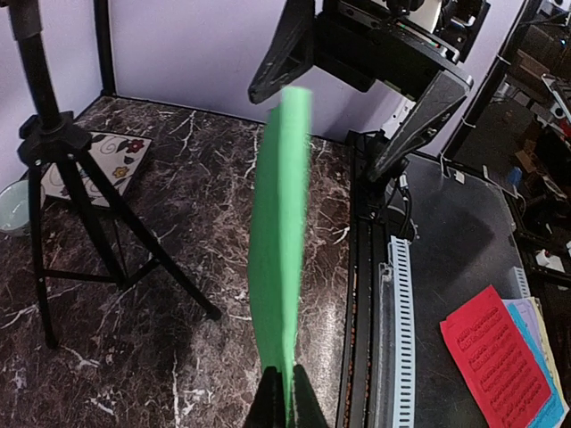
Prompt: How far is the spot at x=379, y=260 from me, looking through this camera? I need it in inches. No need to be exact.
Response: 21 inches

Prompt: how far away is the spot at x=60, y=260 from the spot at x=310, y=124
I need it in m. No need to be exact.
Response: 0.68 meters

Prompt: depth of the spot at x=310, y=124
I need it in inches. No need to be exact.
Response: 32 inches

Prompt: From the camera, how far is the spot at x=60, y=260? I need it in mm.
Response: 425 millimeters

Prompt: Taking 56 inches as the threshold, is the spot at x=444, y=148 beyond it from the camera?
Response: no

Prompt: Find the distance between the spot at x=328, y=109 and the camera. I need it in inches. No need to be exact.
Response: 30 inches

